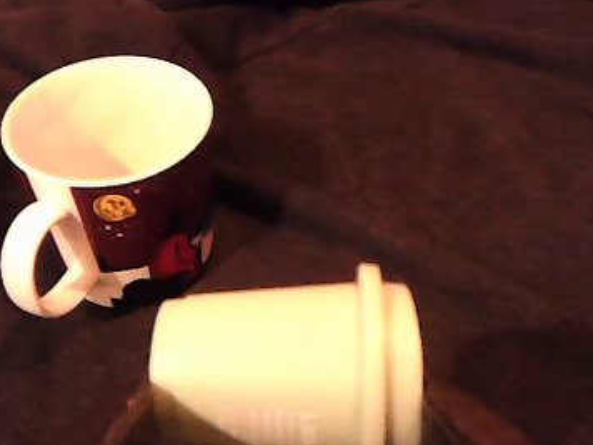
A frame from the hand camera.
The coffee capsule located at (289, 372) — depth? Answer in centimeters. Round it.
12

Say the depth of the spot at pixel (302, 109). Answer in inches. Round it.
16

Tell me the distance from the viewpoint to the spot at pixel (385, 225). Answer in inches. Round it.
14

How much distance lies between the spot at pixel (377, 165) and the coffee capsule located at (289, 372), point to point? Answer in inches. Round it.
11

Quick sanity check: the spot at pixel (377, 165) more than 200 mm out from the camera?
Yes.

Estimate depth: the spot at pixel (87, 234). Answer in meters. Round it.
0.28

